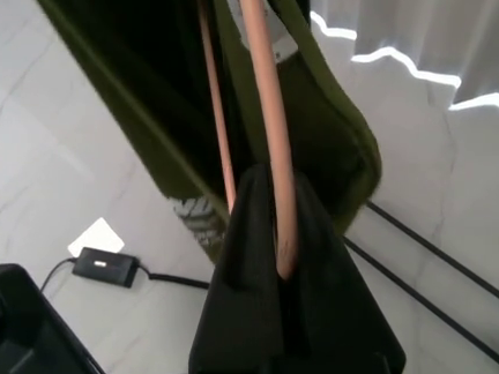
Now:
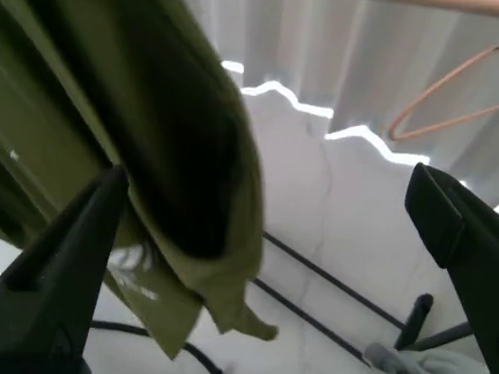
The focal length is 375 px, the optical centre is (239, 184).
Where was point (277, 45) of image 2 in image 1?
[398, 6]
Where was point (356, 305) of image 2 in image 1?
[482, 293]
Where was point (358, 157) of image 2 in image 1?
[491, 128]
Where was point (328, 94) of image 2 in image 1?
[455, 59]
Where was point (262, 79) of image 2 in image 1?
[377, 45]
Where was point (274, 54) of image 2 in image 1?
[393, 16]
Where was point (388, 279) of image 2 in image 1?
out of view
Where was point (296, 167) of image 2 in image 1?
[414, 141]
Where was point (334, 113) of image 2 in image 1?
[462, 80]
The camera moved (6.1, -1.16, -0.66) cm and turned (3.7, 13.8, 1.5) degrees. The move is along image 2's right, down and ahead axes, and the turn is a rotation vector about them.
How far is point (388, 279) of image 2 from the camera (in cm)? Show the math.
Match in image 1: out of view, so can't triangulate
Depth: about 114.3 cm
